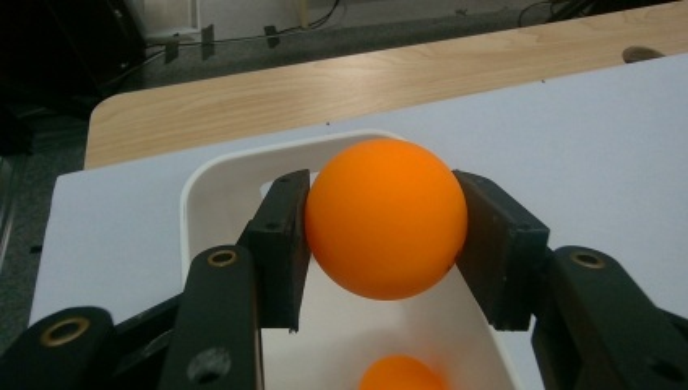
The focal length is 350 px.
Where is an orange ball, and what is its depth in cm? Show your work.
Location: (387, 218)
Endpoints: (305, 219), (468, 219)
Apparent size = 468 - 305 = 163 px
Actual size ≈ 4.2 cm
Depth = focal length · actual size / apparent size = 350 · 4.2 / 163 = 9.0 cm
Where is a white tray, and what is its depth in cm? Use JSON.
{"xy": [213, 174], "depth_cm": 14.8}
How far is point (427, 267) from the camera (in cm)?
8.5
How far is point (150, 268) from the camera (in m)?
0.223
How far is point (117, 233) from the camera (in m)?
0.236
